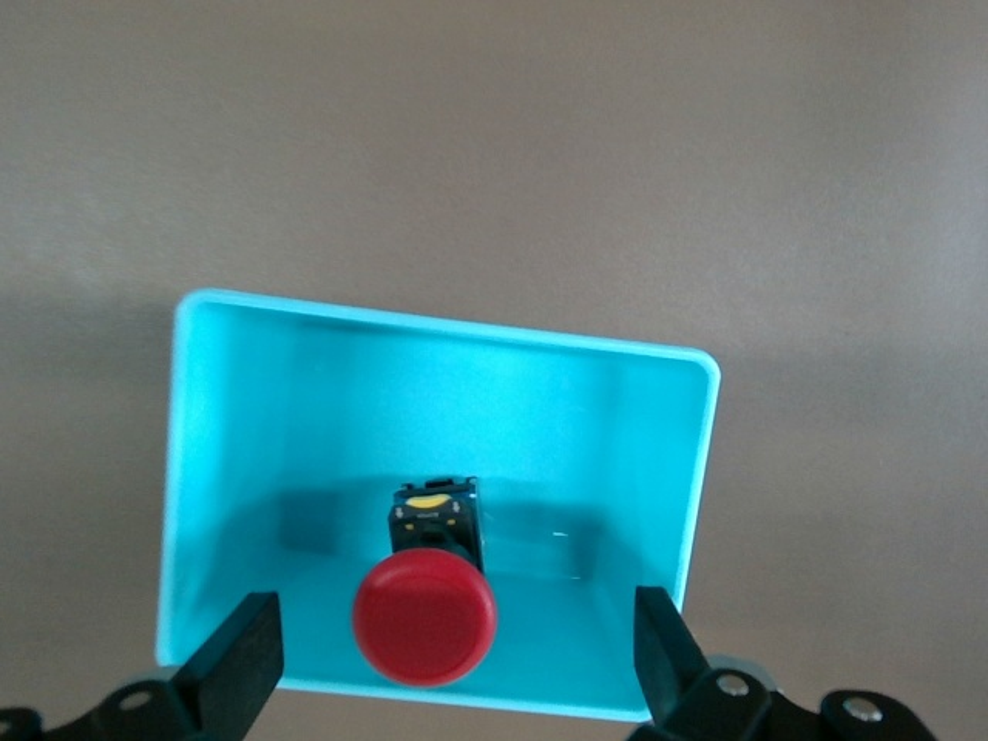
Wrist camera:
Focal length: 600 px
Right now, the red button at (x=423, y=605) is 14 mm from the gripper tips.
